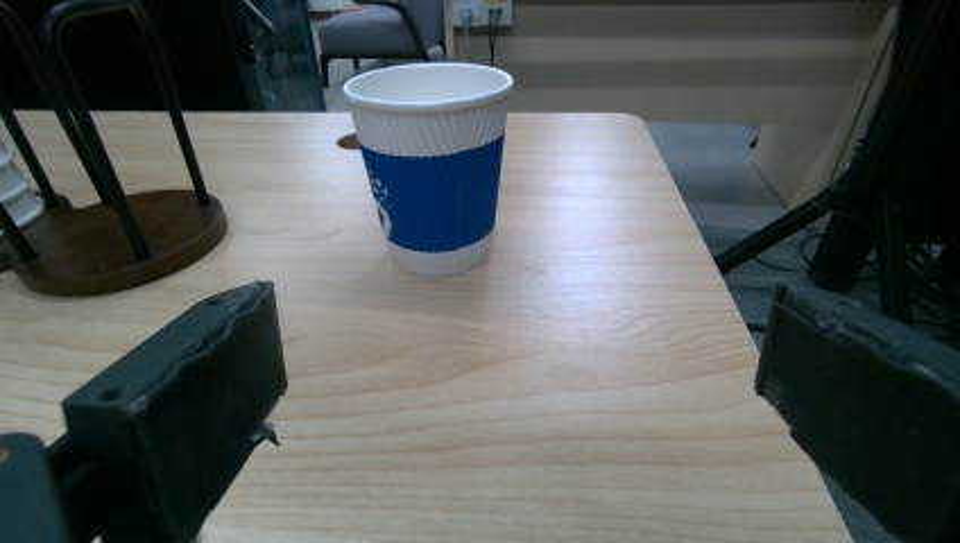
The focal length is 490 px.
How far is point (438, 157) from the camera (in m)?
0.214
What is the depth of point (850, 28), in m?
1.316
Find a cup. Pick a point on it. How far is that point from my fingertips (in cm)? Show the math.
Where the fingertips would meet: at (517, 299), depth: about 11.2 cm
Cup: at (433, 166), depth: about 21.7 cm
Forward = object depth - fingertip depth = 21.7 - 11.2 = 10.5 cm
Right of the fingertips: about -2.9 cm
Down from the fingertips: about -5.3 cm
Straight-line distance = sqrt(forward^2 + right^2 + down^2) = sqrt(10.5^2 + (-2.9)^2 + (-5.3)^2) = 12.1 cm
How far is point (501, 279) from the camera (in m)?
0.256
